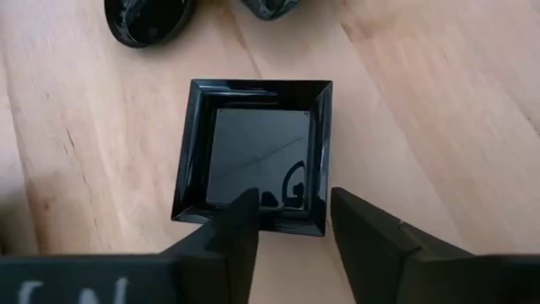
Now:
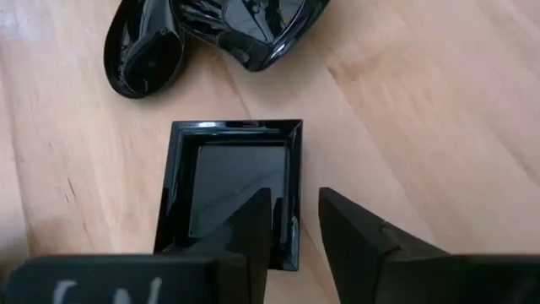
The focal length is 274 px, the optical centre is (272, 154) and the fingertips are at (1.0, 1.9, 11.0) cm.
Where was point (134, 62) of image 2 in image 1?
[137, 10]
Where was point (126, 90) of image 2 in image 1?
[128, 39]
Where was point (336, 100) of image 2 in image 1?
[349, 58]
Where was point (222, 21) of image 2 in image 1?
out of view
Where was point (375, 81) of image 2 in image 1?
[390, 39]
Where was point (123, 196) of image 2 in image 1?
[124, 149]
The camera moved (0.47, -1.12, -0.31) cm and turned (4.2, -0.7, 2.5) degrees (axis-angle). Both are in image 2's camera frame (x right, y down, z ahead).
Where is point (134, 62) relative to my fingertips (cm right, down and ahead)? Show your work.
Match in image 1: (137, 10)
Lens distortion: small
Without the rotation = (137, 10) rotated by (-4.2, 0.7, -2.5) degrees = (140, 41)
Shift in y = 41 - 62 = -21 px
Pixels from centre = 41 - 154 = -113 px
Depth = (focal length × move down - pixels from centre × move ahead) / shift = (274 × (-1.12) - (-113) × (-0.31)) / (-21) = (-306.88 - 35.03) / (-21) = -341.91 / (-21) = 16.3 cm
Right of the camera = (x - centre x) × depth / focal length = (134 - 272) × 16.3 / 274 = -8.2 cm
Down from the camera = (y - centre y) × depth / focal length = (62 - 154) × 16.3 / 274 = -5.5 cm
From the fingertips = (right, down, depth) - fingertips = (-8.2, -5.5, 16.3) - (1.0, 1.9, 11.0) = (-9.2, -7.4, 5.3) cm
Between the fingers? no
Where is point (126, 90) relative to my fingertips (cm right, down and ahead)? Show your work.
Match in image 1: (128, 39)
Lens distortion: small
Without the rotation = (128, 39) rotated by (-4.2, 0.7, -2.5) degrees = (132, 69)
Shift in y = 69 - 90 = -21 px
Pixels from centre = 69 - 154 = -85 px
Depth = (focal length × move down - pixels from centre × move ahead) / shift = (274 × (-1.12) - (-85) × (-0.31)) / (-21) = (-306.88 - 26.35) / (-21) = -333.23 / (-21) = 15.9 cm
Right of the camera = (x - centre x) × depth / focal length = (126 - 272) × 15.9 / 274 = -8.5 cm
Down from the camera = (y - centre y) × depth / focal length = (90 - 154) × 15.9 / 274 = -3.7 cm
From the fingertips = (right, down, depth) - fingertips = (-8.5, -3.7, 15.9) - (1.0, 1.9, 11.0) = (-9.5, -5.6, 4.9) cm
Between the fingers? no
